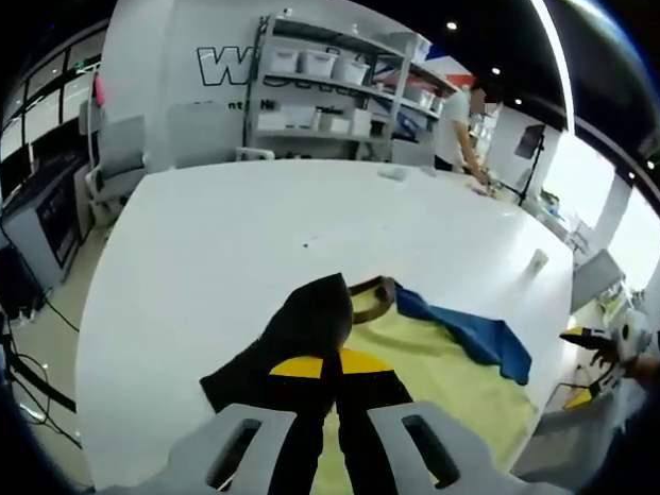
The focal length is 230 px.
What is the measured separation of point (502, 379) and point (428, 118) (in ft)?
13.23

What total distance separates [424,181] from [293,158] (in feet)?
6.07

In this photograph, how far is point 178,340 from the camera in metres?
0.24

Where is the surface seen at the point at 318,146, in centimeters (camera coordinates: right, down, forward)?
(-14.5, -125.2, 259.6)

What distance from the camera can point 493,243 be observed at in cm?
66.6

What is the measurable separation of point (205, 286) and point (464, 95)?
6.359ft

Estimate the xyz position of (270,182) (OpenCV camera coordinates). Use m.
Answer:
(-0.196, -0.215, 0.706)

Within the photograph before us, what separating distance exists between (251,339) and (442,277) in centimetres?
40.9

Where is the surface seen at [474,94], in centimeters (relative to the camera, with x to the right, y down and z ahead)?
(109.6, -116.8, 115.1)

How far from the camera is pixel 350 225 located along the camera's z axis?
565mm

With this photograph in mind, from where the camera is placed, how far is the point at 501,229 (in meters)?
0.80

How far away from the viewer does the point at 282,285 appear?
0.37 meters

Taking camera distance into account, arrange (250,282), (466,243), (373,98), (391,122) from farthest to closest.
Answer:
(373,98) > (391,122) > (466,243) > (250,282)

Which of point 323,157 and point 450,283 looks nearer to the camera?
point 450,283

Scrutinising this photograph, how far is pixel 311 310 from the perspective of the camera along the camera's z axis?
10.3cm

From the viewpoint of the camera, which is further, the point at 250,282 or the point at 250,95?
the point at 250,95

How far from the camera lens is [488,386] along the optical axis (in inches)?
9.77

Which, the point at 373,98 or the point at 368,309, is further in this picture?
the point at 373,98

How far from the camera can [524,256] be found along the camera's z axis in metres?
0.65

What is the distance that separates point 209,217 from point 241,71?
7.304 feet

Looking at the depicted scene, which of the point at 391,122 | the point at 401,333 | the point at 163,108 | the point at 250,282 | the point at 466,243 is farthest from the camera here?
the point at 391,122

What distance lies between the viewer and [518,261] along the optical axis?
0.60 meters

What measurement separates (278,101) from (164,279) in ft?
8.12
